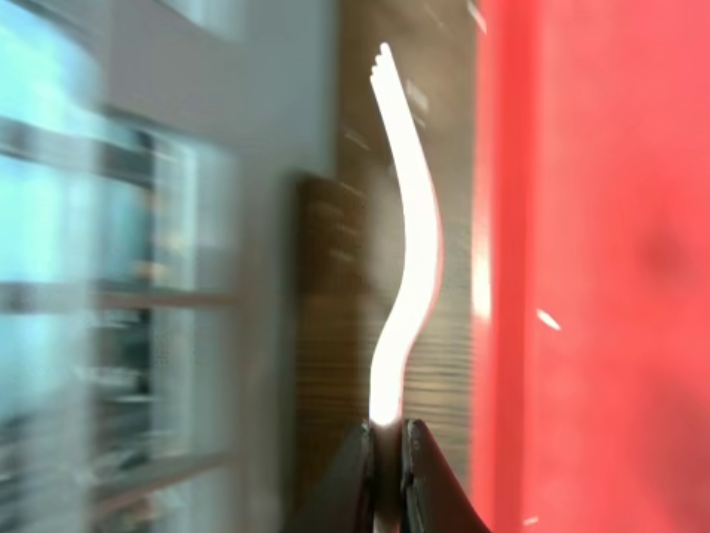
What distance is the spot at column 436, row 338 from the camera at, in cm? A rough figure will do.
18 cm.
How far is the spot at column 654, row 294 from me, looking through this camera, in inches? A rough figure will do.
6 in.
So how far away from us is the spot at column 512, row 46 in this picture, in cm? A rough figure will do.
17 cm.
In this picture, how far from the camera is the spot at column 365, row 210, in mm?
200 mm.
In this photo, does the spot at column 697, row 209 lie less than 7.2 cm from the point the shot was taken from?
No.
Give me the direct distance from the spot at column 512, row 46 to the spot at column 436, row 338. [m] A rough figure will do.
0.11 m.
